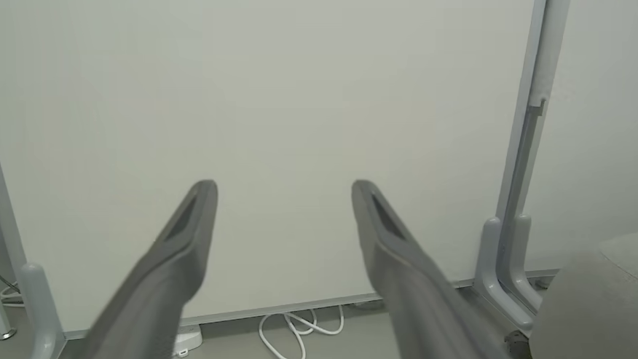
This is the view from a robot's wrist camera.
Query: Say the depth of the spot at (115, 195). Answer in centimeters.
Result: 61.5 centimeters
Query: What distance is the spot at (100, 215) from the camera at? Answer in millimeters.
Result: 622 millimeters
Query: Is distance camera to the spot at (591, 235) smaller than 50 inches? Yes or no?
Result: yes
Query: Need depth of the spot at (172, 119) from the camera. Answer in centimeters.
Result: 59.2 centimeters
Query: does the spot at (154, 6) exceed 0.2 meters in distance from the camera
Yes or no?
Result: yes
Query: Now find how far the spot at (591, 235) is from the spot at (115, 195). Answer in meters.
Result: 1.098 meters
